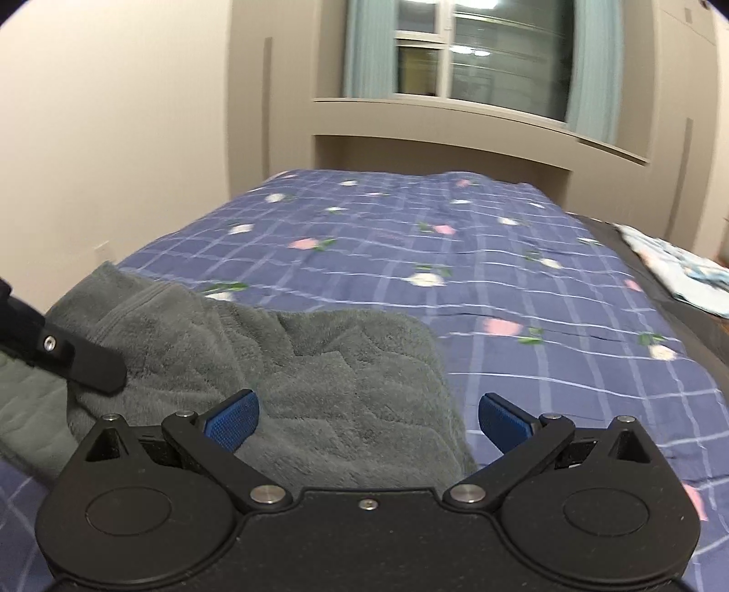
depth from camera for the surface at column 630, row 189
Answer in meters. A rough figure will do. 1.35 meters
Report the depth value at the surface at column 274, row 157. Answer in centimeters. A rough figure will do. 169 centimeters
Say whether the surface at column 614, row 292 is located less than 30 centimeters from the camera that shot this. No
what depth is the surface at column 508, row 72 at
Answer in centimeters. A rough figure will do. 179 centimeters
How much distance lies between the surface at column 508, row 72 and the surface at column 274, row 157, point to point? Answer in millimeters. 1702 millimeters
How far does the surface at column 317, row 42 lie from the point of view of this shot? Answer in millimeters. 1334 millimeters
